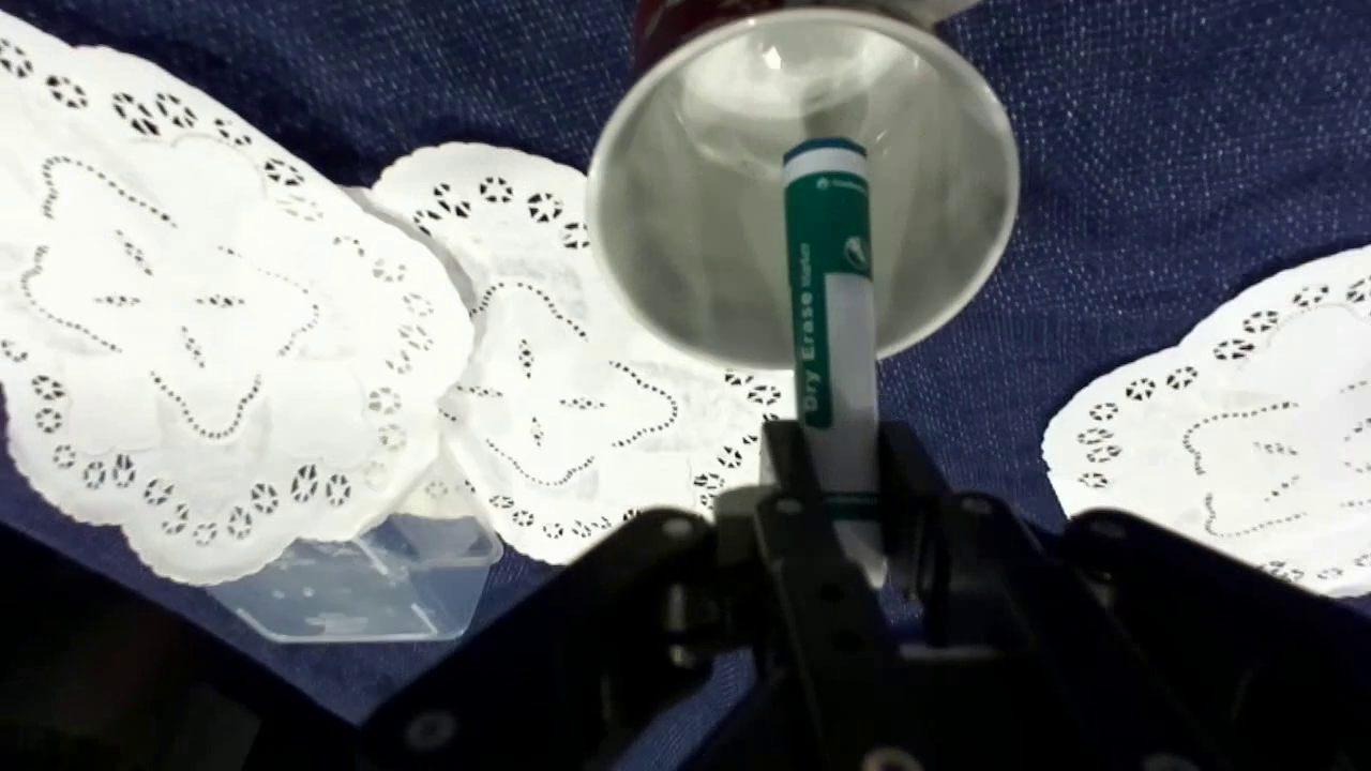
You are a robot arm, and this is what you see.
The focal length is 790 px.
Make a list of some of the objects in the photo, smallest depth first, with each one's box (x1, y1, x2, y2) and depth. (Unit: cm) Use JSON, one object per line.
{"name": "white paper doily", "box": [0, 15, 471, 584], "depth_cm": 33.6}
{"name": "white paper doily", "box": [1043, 248, 1371, 595], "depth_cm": 34.5}
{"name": "white paper doily", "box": [370, 143, 793, 563], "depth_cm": 35.8}
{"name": "clear plastic container", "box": [209, 514, 502, 644], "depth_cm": 37.3}

